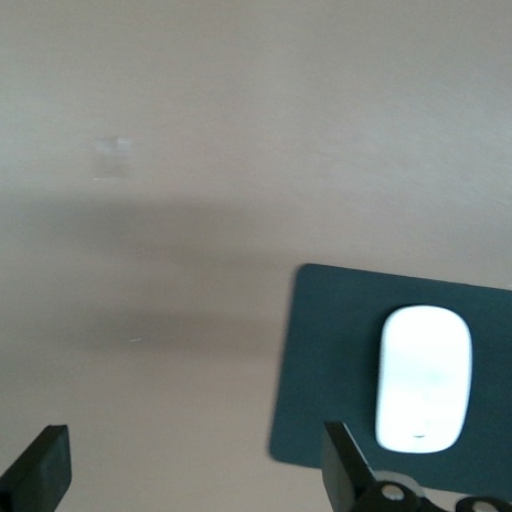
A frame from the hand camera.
The breadth of the mouse @ (424,379) is about 0.062m.
